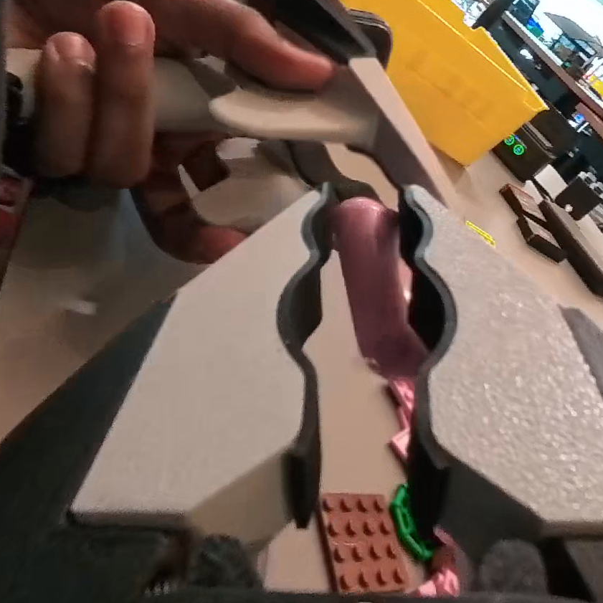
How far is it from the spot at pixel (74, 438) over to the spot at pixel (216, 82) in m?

0.14 m

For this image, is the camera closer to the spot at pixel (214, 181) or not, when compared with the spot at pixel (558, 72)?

yes

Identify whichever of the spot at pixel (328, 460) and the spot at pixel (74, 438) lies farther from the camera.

the spot at pixel (328, 460)

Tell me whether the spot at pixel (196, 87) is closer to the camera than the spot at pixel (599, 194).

yes

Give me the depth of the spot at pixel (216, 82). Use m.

0.19 m

